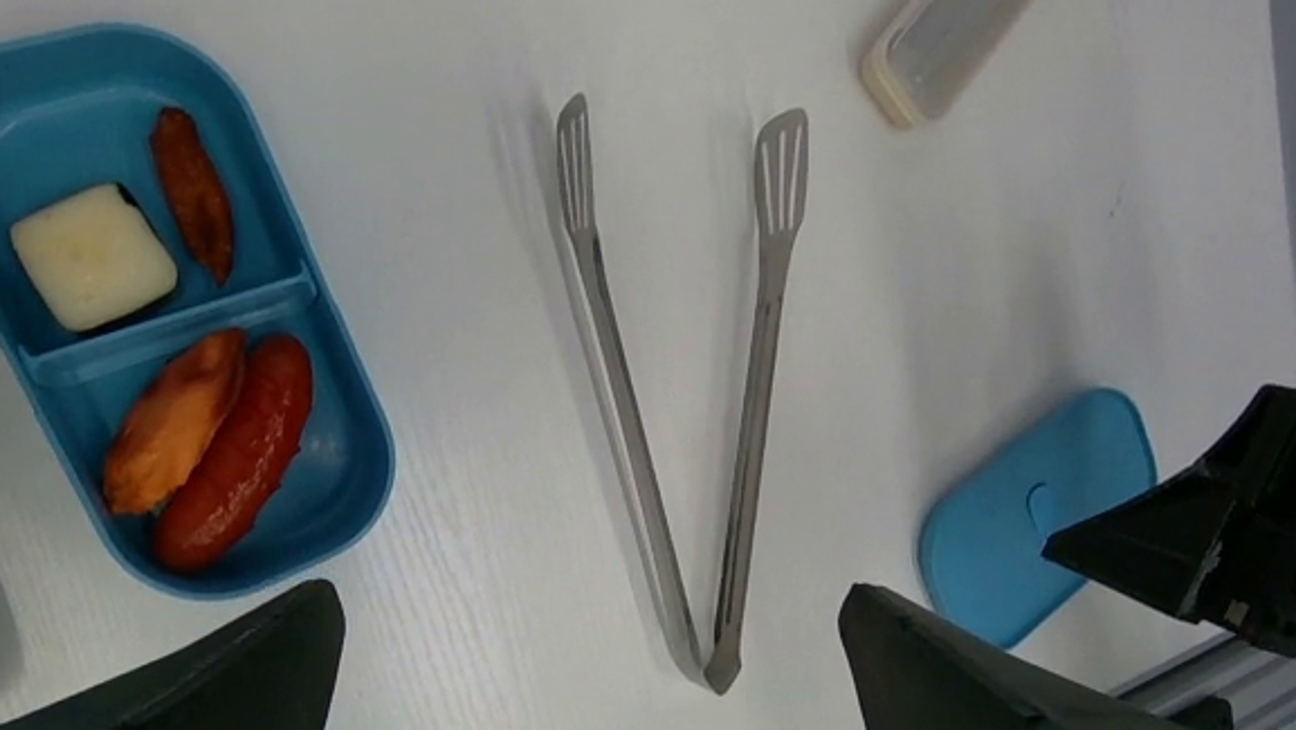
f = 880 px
- which way does the blue lid at <1083, 461> need to move to get to the red sausage at <214, 508>? left or right? Format: JSON
- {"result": "left"}
- Is the red sausage at <214, 508> narrow enough to grasp if the fingers open to 1cm? Format: JSON
- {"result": false}
- Does the red sausage at <214, 508> lie closer to the camera than the blue lid at <1083, 461>, or farther from it? Format: JSON
- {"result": "closer"}
